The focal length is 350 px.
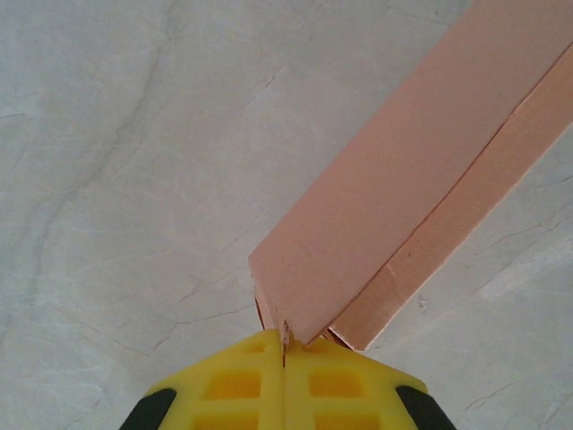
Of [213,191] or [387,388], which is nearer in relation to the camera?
[387,388]

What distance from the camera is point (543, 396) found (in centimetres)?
21.3

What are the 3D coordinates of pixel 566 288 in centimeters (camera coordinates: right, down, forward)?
(16.7, 4.3, 20.4)

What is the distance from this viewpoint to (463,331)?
0.216m

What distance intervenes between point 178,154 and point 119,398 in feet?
0.611

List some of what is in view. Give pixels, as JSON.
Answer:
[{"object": "box", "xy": [395, 206]}]

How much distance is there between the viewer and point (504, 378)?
21.5 cm

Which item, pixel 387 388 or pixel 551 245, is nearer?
pixel 387 388

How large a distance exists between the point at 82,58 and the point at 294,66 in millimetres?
144

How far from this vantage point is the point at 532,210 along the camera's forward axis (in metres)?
0.202

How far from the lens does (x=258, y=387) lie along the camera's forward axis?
7.0 centimetres

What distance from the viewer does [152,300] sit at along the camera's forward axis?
0.808 feet

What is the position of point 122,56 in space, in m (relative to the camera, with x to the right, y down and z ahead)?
(-0.105, -0.105, 0.230)

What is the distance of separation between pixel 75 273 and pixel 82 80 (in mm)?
136

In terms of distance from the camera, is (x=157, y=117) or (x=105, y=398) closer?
(x=157, y=117)

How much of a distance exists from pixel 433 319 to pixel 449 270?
0.106ft

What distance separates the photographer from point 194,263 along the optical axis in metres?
0.238

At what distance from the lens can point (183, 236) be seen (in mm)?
237
